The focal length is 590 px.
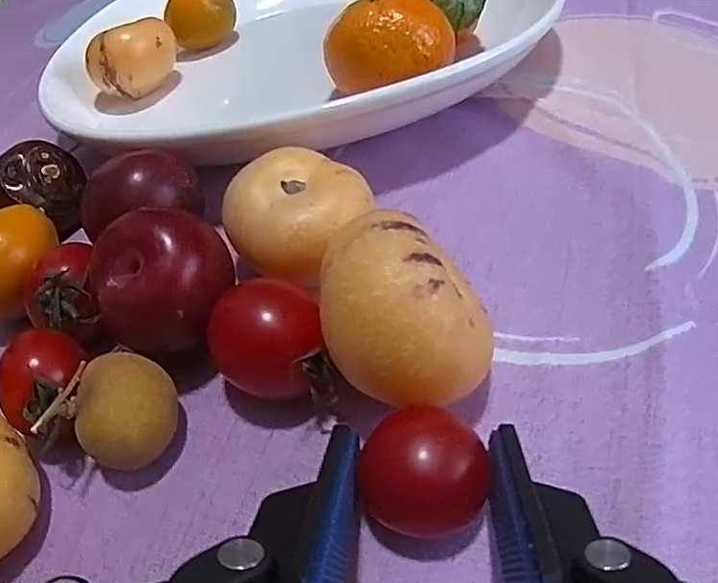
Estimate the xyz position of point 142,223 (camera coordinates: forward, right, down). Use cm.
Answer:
(14.3, -5.6, -1.7)

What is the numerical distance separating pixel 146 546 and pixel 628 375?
0.420ft

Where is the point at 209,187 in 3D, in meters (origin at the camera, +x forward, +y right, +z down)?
(0.206, -0.055, -0.038)

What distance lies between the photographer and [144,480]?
0.140 metres

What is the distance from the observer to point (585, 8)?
29.0cm

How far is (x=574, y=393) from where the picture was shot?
0.451 ft

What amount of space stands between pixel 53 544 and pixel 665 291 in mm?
184

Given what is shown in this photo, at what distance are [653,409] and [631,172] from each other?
96 millimetres

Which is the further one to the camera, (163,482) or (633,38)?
(633,38)

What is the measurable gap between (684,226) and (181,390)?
16.2cm

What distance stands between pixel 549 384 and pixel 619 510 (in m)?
0.037

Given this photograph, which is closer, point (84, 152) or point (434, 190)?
point (434, 190)

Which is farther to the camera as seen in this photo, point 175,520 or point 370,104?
point 370,104

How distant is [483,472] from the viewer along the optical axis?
11.0cm

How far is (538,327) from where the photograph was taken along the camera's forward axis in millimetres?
152

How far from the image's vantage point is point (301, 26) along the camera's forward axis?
29.2cm

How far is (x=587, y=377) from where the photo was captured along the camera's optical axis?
0.140 m

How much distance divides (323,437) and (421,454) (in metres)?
0.039

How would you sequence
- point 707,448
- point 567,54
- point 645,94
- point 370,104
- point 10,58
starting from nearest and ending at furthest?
point 707,448, point 370,104, point 645,94, point 567,54, point 10,58

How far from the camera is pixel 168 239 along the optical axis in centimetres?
14.0

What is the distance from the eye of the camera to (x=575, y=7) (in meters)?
0.292

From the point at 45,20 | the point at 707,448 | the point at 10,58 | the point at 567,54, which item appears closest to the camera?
the point at 707,448

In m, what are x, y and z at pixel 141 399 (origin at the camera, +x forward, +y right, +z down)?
(0.132, -0.052, 0.025)
